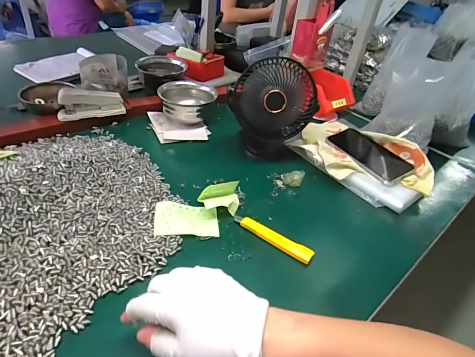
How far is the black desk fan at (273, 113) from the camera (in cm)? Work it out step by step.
Opposite edges: (272, 56), (272, 157)
Physical size parallel to the image plane ≈ 19.0 cm
Size in pixels = 157 - 56 = 101 px
Focal length ≈ 320 px
Distance from the camera = focal length × physical size / size in pixels = 320 × 19.0 / 101 = 60.2 cm
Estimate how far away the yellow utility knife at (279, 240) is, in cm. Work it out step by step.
Opposite edges: (233, 217), (311, 258)
Physical size parallel to the image plane ≈ 12.8 cm
Size in pixels = √((311 - 233)² + (258 - 217)²) = 88 px
Distance from the camera = focal length × physical size / size in pixels = 320 × 12.8 / 88 = 46.5 cm
